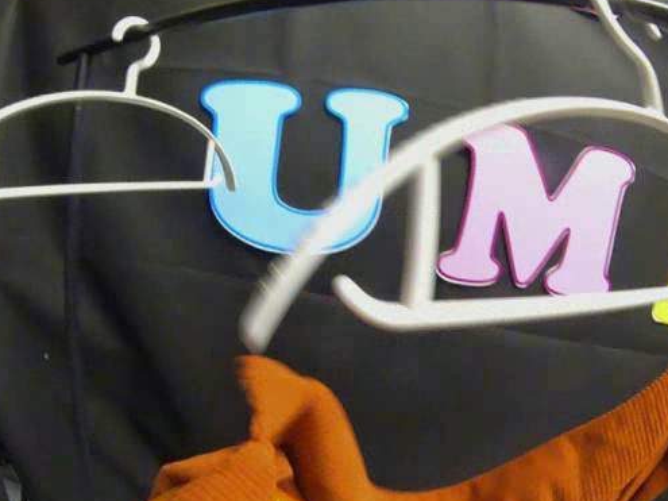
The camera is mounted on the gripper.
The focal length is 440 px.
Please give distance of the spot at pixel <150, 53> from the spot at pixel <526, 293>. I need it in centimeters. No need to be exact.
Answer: 71
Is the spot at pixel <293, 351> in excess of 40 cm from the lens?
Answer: yes
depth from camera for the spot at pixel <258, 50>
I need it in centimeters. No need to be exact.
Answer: 64
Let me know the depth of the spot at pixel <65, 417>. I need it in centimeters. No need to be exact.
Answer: 77
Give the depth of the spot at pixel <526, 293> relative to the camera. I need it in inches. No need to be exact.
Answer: 28
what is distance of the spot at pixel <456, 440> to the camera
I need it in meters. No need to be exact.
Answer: 0.78
